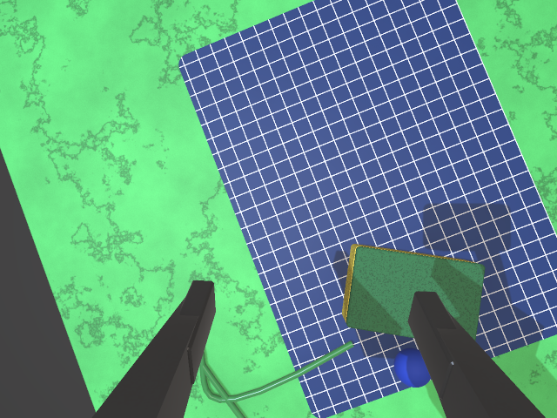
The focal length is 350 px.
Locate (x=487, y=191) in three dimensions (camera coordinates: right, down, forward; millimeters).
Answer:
(181, -15, 300)

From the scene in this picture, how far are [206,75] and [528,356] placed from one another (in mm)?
372

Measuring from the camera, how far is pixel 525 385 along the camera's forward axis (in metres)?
0.29

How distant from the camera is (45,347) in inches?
47.41

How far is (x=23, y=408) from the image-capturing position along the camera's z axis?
1203mm

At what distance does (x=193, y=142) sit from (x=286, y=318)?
7.04 inches

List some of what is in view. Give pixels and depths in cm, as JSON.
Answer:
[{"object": "sponge", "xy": [396, 282], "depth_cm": 26.9}, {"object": "ball", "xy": [411, 367], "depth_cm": 27.3}]

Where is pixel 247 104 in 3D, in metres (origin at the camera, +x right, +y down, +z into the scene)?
(-0.028, -0.094, 0.314)

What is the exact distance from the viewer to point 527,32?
0.990 feet

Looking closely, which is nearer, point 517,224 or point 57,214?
point 517,224

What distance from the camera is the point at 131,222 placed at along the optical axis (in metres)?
0.32

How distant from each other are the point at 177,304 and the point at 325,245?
14.3cm

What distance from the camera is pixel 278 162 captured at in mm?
311

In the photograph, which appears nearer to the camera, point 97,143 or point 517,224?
point 517,224

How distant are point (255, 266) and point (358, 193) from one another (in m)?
0.11

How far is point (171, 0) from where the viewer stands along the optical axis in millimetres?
321

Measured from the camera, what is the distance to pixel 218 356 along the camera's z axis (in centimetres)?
31.0
